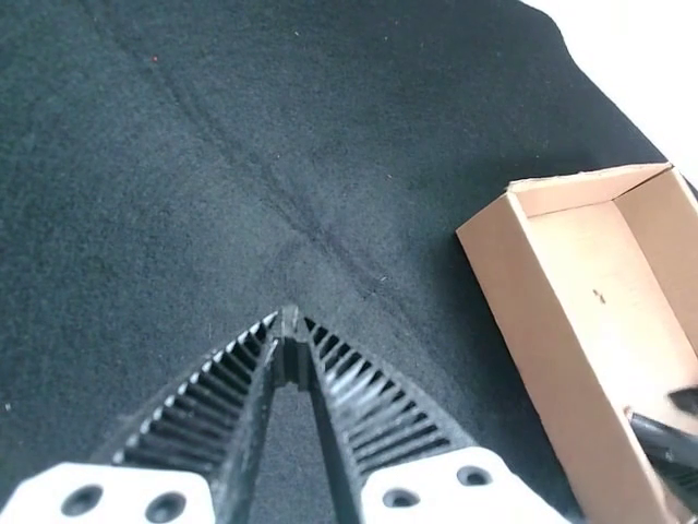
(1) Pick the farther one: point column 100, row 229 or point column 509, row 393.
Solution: I think point column 509, row 393.
